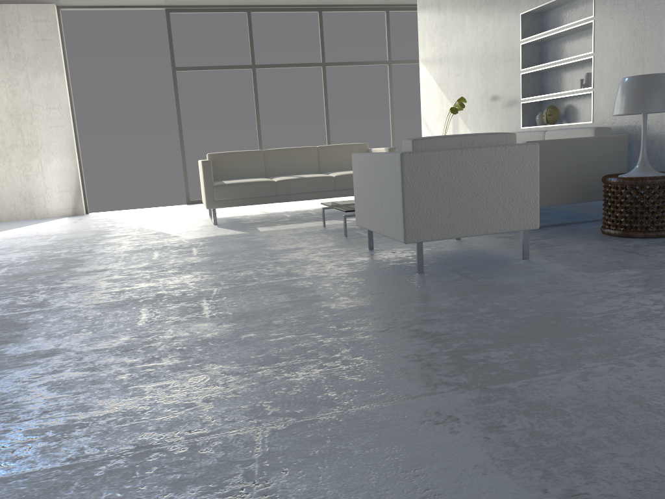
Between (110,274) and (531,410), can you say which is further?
(110,274)

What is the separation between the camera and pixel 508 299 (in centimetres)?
229

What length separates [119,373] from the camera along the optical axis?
5.82 feet

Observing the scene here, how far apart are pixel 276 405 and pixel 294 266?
1.75 m

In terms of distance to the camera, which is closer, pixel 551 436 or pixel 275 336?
pixel 551 436

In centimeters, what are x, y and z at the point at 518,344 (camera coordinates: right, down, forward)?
(58, 30, 179)

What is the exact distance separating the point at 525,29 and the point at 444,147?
2.89 meters

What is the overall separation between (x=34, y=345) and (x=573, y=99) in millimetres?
4416

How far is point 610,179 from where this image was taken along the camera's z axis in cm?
342

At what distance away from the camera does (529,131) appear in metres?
4.72

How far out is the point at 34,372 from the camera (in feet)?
6.01

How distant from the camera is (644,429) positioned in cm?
124

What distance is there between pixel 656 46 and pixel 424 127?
365 centimetres

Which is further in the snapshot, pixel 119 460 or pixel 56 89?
pixel 56 89

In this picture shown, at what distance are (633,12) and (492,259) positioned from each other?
7.04 feet

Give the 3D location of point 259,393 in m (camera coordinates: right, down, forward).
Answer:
(-0.20, 0.39, 1.56)

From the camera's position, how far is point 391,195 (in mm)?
2886

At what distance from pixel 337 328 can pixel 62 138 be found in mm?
6167

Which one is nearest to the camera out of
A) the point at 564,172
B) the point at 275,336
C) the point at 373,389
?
the point at 373,389

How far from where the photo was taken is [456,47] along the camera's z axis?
619cm

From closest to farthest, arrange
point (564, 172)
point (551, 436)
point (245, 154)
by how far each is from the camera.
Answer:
point (551, 436)
point (564, 172)
point (245, 154)

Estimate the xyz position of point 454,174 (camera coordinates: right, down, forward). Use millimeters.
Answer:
(594, -364, 2794)

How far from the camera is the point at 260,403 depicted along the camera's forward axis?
1.50 m
